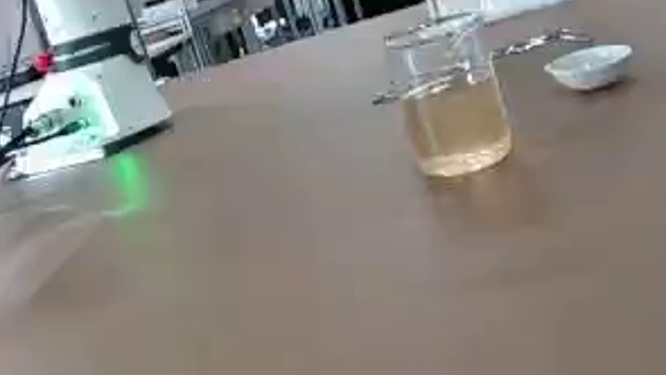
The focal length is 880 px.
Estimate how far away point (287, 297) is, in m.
0.487
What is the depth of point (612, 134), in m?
0.586
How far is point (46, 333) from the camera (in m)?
0.549
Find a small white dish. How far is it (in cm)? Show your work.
Position in the image: (585, 71)
Edge pixels: (555, 78), (631, 59)
Span in pixels = √((631 - 555)² + (78 - 59)²) = 78 px
True span ≈ 6.0 cm
Depth = focal length × true span / span in pixels = 880 × 6.0 / 78 = 67.7 cm
